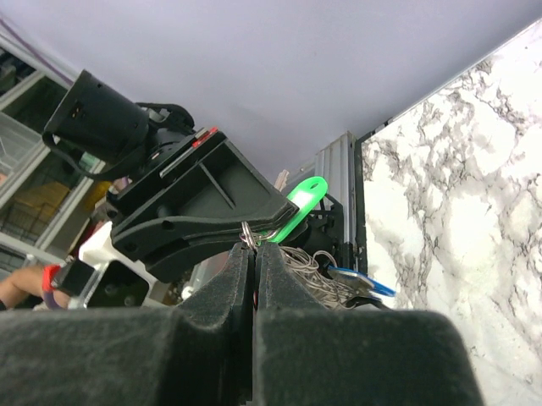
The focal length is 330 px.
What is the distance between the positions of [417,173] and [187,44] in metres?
0.460

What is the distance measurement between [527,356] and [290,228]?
0.254 meters

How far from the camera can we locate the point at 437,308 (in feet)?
1.155

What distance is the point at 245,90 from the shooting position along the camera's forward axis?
25.97 inches

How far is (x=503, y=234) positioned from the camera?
0.337 metres

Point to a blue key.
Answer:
(362, 282)

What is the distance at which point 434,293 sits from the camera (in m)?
0.363

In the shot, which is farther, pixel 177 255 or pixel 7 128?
pixel 7 128

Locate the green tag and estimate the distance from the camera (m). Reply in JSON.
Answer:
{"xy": [301, 207], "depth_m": 0.167}

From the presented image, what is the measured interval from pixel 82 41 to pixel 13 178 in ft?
5.265

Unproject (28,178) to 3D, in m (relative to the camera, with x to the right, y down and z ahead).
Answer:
(-1.421, -0.154, 1.901)

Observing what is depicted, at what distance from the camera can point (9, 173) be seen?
1.808m

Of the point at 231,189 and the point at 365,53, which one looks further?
the point at 365,53

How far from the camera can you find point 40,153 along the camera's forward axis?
196.9 cm

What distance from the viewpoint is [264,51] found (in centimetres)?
59.5

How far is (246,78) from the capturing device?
638 mm

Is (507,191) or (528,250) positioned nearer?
(528,250)

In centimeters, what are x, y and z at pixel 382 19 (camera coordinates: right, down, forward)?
(17.4, -29.9, 52.7)

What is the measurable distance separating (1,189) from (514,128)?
2204 millimetres
